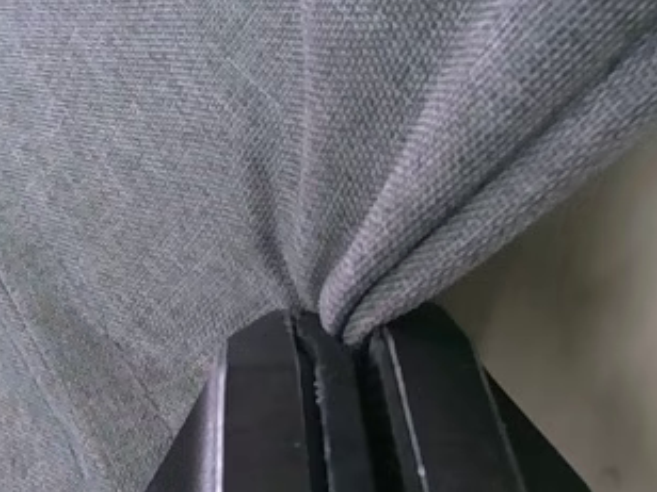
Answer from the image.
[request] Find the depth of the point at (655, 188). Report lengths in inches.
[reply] 3.5 in
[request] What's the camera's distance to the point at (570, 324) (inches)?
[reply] 3.7 in
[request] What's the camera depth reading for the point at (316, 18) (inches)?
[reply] 3.3 in
